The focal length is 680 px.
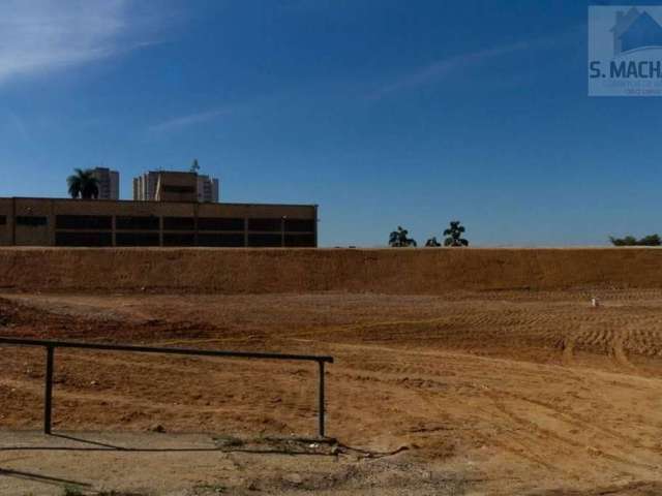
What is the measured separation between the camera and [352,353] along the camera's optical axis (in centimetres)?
1639

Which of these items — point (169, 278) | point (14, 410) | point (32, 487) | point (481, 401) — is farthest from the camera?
point (169, 278)

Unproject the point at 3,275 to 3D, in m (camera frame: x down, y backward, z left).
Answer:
(1.43, -35.31, 17.05)

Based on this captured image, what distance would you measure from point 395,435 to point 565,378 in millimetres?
6365

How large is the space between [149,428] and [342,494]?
11.8 feet

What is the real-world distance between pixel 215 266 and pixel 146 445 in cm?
3273

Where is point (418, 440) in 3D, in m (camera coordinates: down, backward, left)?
(2.37, -8.31, -1.07)

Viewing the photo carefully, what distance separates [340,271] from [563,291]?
1228cm

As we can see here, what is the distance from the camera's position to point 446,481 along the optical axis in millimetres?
6527

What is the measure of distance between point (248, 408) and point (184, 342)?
26.3 feet

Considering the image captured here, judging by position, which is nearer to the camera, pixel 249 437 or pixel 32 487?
pixel 32 487

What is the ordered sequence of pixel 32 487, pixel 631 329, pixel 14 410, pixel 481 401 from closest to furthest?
pixel 32 487
pixel 14 410
pixel 481 401
pixel 631 329

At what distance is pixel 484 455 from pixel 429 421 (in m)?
1.80

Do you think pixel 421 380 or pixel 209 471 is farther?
pixel 421 380

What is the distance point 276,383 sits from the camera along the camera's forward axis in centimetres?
1207

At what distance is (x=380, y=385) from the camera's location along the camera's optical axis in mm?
12359

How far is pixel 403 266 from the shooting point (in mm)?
40156

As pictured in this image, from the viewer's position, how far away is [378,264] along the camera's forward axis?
133ft

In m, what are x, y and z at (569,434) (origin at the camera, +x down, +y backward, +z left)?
(2.44, -8.86, -3.12)

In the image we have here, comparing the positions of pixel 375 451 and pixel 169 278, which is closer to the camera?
pixel 375 451

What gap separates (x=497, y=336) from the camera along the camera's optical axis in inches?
814

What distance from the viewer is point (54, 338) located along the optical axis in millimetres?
16859

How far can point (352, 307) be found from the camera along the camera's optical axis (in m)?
27.4
